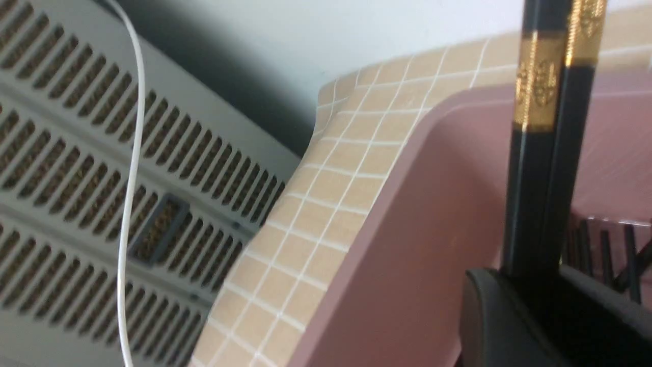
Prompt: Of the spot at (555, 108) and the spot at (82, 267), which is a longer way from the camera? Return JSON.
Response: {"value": "spot at (82, 267)"}

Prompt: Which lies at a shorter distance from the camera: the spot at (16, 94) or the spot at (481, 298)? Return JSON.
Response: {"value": "spot at (481, 298)"}

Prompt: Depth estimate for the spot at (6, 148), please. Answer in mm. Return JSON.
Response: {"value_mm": 431}

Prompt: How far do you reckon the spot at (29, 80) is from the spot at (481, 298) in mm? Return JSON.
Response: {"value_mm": 478}

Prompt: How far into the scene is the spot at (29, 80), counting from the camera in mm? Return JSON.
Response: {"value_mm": 438}

